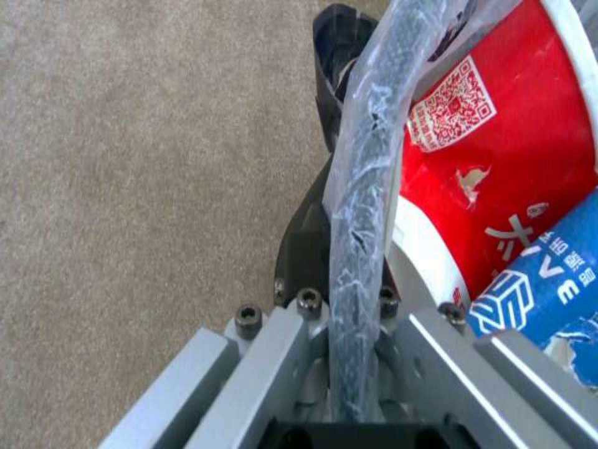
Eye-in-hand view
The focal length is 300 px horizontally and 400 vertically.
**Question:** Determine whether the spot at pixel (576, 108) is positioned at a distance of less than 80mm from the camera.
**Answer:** no

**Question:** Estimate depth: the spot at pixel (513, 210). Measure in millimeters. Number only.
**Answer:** 163

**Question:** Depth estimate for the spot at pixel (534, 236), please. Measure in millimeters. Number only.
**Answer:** 162

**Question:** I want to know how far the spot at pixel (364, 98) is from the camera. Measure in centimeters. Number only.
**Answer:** 9.2

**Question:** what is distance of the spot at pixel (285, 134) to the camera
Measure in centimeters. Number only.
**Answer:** 46.7

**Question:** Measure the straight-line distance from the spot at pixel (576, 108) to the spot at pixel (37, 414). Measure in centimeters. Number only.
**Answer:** 48.1

